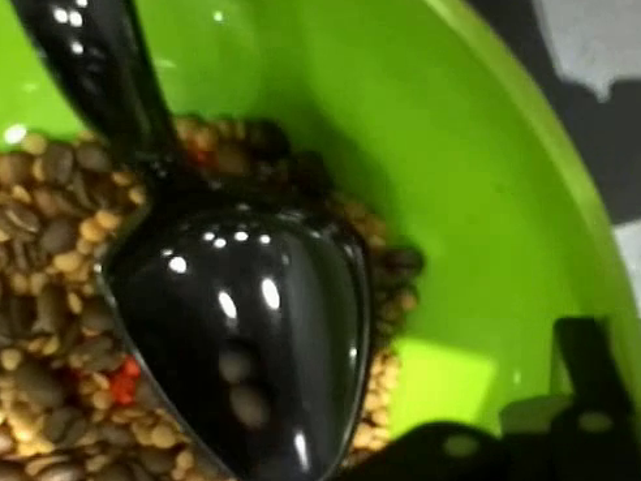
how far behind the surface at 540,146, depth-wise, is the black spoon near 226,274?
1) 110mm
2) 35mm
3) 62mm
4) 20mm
2

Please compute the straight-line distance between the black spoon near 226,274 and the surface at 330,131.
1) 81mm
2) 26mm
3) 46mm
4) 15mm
3

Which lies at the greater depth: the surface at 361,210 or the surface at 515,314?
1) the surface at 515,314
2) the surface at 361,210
2

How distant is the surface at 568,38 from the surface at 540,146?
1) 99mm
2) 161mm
1

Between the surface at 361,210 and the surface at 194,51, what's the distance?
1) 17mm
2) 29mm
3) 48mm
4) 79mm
3

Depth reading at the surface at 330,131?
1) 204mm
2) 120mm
1

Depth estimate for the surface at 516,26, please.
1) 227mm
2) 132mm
1

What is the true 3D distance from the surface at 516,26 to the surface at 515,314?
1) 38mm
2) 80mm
2

